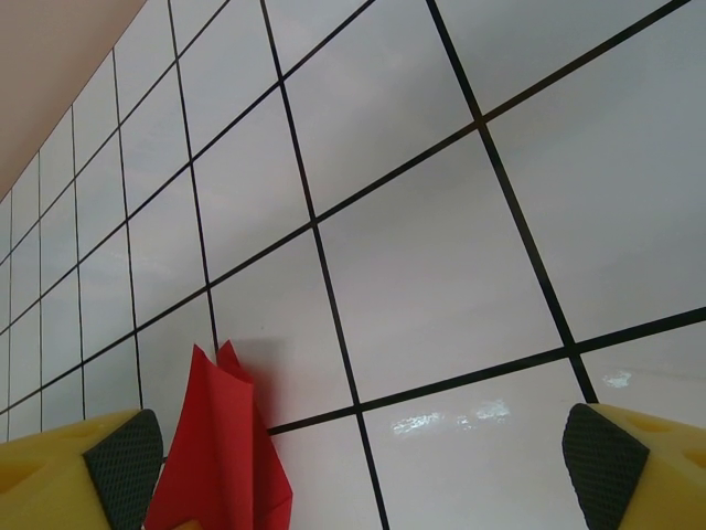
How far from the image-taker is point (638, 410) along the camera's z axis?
0.14 metres

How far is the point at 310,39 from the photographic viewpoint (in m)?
0.26

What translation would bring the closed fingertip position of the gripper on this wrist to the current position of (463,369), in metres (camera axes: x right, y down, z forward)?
(0.044, 0.006, 0.086)

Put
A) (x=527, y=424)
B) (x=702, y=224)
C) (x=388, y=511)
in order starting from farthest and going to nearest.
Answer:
(x=388, y=511) → (x=527, y=424) → (x=702, y=224)

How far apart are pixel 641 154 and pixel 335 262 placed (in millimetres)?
138

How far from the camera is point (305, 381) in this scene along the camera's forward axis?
0.23 meters

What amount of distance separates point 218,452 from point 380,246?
0.477 feet

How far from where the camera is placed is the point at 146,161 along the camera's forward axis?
36.7cm

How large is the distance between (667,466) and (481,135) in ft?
0.49

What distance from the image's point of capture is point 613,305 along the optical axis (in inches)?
5.87

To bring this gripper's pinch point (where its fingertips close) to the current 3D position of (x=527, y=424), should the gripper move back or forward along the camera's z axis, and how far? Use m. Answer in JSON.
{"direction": "forward", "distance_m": 0.068}

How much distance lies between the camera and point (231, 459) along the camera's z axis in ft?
0.76

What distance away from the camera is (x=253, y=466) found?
23.1 cm

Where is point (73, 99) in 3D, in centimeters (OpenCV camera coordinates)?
(-32.2, -19.5, 49.7)

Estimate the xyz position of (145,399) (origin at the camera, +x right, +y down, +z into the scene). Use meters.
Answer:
(-0.156, 0.097, 0.325)

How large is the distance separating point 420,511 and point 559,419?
0.235ft

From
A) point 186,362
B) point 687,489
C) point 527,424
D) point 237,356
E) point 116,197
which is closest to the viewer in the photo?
point 687,489

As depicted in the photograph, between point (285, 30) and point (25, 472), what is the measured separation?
10.86 inches

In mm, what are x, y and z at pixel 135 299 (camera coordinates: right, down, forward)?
(-176, 24, 351)

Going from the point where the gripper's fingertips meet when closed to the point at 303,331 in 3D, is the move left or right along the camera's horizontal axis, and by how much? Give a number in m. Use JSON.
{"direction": "left", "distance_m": 0.028}

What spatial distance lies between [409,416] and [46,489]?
15.0cm

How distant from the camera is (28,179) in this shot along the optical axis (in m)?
0.56

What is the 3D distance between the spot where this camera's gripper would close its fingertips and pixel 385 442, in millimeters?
113

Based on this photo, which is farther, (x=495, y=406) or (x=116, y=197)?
(x=116, y=197)

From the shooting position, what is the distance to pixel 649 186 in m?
0.15

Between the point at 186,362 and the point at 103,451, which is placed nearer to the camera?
the point at 103,451

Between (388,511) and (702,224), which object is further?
(388,511)
